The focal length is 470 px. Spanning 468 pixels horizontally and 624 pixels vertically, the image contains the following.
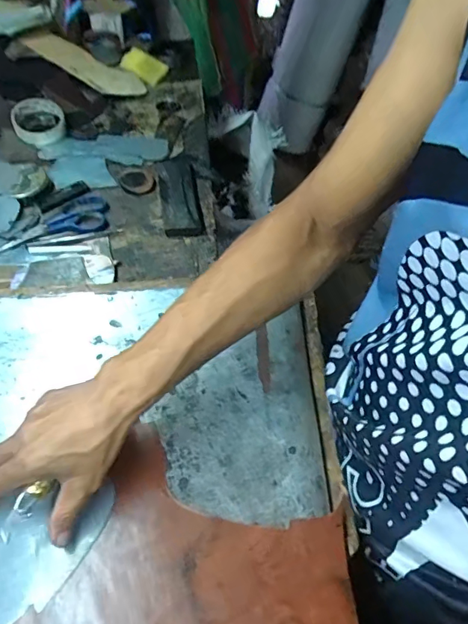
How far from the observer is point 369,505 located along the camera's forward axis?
1.222 feet

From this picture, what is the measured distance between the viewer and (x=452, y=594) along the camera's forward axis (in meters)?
0.346

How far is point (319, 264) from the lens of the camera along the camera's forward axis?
0.408 m

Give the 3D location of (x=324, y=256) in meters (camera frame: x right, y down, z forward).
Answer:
(0.079, -0.048, 0.405)

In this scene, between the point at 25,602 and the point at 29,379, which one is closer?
the point at 25,602

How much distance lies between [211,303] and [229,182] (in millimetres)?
833

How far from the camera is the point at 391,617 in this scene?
461mm

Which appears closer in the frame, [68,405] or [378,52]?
[68,405]

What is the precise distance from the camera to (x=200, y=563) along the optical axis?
0.402 meters

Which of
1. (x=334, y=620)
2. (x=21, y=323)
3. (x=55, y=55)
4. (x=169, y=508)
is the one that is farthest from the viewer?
(x=55, y=55)

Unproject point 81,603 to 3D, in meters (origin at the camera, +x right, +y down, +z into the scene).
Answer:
(-0.125, 0.240, 0.383)

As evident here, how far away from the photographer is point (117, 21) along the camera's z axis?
3.110ft

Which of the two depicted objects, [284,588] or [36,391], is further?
[36,391]

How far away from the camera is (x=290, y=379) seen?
498 millimetres

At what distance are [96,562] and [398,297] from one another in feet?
1.098

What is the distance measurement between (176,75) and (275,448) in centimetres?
81.5

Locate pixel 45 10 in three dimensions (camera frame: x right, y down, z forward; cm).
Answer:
(-35.1, -56.1, 86.8)

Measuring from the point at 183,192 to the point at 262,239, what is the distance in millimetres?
340

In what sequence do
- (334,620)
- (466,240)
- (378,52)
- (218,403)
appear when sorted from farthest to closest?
1. (378,52)
2. (218,403)
3. (334,620)
4. (466,240)

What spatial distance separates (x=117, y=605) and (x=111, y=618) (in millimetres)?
10

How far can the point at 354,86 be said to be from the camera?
6.494 feet

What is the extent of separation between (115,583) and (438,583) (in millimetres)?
259

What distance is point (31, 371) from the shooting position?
50.4 centimetres
